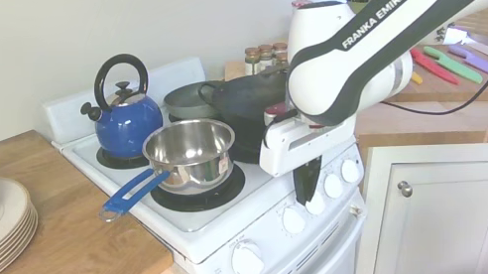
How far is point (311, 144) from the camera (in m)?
0.625
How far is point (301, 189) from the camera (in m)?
0.676
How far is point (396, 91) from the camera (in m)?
0.506
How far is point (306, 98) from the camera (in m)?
0.459
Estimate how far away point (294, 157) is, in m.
0.607
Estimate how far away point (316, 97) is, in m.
0.449
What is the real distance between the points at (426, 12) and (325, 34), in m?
0.186
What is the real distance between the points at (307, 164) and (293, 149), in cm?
6.7
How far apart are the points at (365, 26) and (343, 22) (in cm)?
13.2
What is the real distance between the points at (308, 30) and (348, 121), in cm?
21.1
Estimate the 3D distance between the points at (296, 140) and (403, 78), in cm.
18.0
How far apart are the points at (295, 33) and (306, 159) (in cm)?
20.8
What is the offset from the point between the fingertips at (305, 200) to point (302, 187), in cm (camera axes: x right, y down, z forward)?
-1.1, -2.9, -2.3
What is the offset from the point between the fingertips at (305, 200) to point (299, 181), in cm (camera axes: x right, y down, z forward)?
-1.6, -3.9, -2.3
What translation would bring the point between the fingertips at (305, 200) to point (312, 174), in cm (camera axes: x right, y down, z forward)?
0.6, -5.2, -3.0
